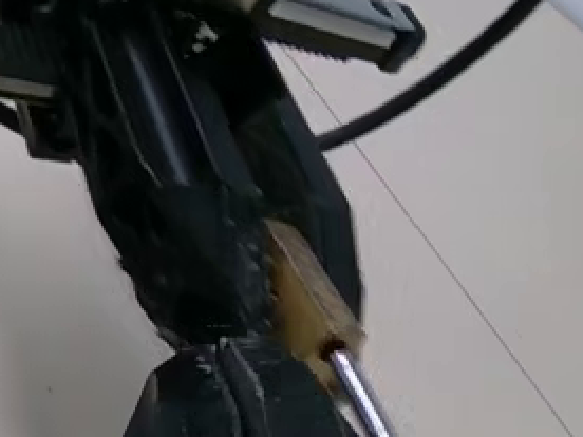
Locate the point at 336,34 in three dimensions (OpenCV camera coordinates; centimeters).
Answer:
(0.9, -3.7, 17.5)

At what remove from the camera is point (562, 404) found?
401mm

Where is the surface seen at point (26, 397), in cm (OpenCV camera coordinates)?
(-9.0, 6.1, 27.2)

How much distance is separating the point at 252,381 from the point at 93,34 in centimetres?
8.0

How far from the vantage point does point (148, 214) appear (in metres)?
0.118

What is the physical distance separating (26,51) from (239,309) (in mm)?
62

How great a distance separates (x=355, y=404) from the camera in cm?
10.3

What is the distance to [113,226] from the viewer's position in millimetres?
125

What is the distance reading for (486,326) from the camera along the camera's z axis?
42.1 centimetres

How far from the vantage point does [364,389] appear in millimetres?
105

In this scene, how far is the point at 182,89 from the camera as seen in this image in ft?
0.428

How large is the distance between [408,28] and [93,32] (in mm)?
77

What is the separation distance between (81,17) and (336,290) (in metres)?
0.063

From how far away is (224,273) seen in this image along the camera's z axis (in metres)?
0.110

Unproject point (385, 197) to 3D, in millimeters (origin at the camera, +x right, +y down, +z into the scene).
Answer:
(50, -11, 477)

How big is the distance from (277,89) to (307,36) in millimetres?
25

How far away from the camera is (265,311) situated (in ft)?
0.364
